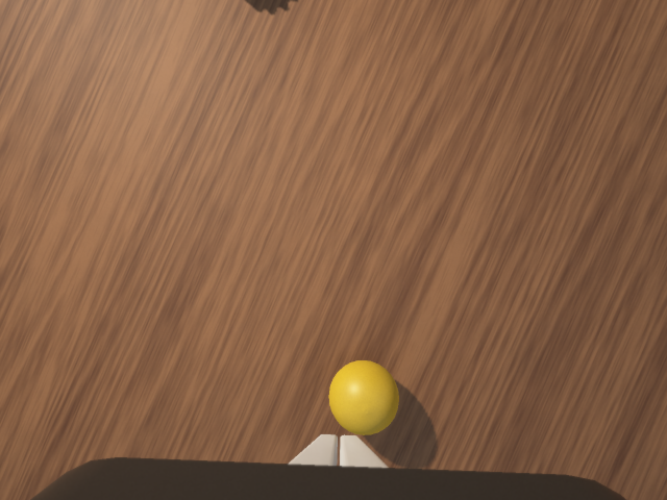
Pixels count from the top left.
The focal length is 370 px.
depth at the ball at [364, 397]: 21.0 centimeters
depth at the spot at pixel [400, 194]: 25.1 centimeters
depth at the spot at pixel [186, 248]: 25.4 centimeters
depth at the spot at pixel [130, 301]: 25.4 centimeters
depth at the spot at pixel [297, 307]: 25.2 centimeters
depth at the spot at pixel [311, 260]: 25.2 centimeters
the ball at [364, 397] → the spot at pixel [400, 194] length: 13.0 centimeters
